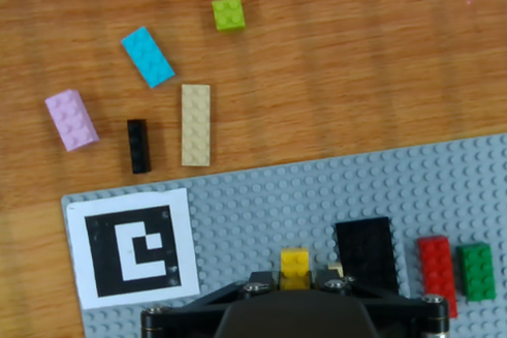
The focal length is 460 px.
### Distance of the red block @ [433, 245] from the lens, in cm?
That's 27.5 centimeters.

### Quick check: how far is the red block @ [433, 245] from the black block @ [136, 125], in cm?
About 18.7 centimeters apart.

